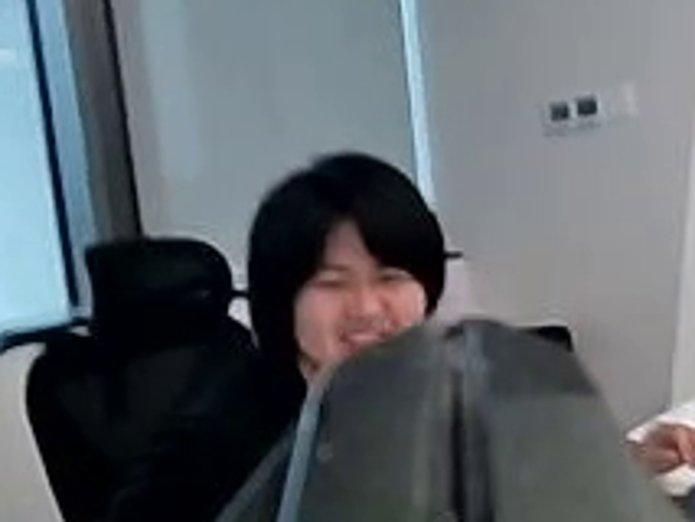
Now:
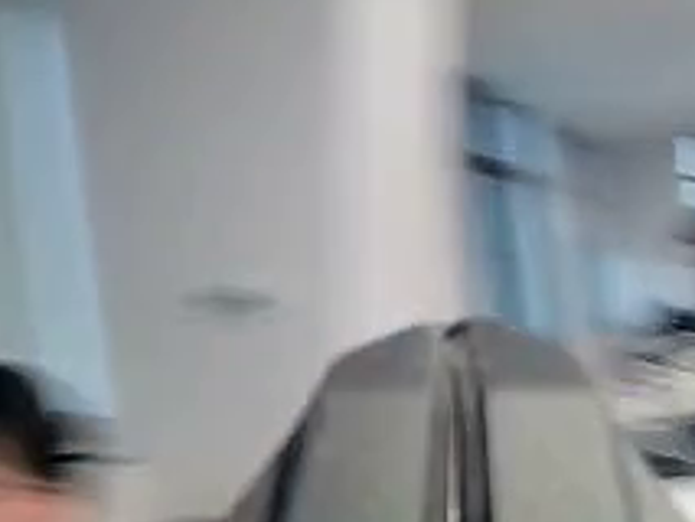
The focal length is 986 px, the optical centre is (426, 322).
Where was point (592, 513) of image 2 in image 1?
on the gripper
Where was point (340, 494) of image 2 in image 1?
on the gripper
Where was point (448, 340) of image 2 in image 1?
on the gripper
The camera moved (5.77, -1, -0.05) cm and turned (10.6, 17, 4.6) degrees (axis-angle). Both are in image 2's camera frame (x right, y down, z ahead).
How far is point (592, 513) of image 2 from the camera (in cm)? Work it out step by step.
In image 1: it moves with the camera, so can't triangulate
Depth ≈ 6.9 cm
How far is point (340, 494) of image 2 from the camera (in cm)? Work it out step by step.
In image 1: it moves with the camera, so can't triangulate
Depth ≈ 7.1 cm
